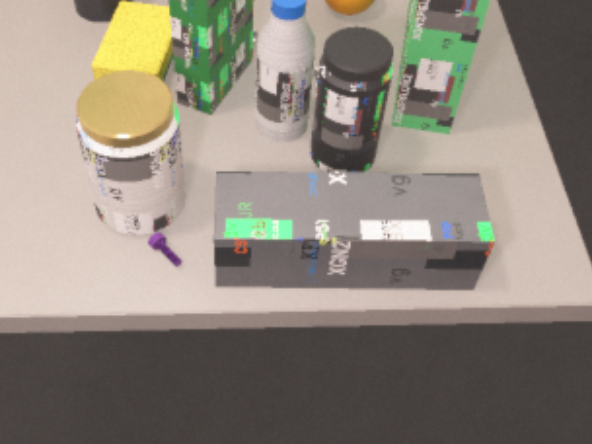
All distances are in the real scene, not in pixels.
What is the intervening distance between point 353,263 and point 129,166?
19.7 cm

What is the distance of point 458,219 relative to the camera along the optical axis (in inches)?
25.15

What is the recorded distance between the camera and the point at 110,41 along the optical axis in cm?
81.1

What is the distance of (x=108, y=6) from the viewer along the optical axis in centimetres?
85.9

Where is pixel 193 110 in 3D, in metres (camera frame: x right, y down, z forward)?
(-0.104, -0.114, 0.797)

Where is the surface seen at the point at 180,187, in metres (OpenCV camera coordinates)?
(-0.102, -0.030, 0.685)

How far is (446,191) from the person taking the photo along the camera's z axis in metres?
0.655

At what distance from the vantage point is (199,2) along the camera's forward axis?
687 millimetres

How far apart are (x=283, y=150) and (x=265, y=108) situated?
0.048 metres

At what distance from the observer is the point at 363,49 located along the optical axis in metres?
0.661

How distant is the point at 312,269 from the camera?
0.652 metres

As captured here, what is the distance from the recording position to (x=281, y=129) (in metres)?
0.761

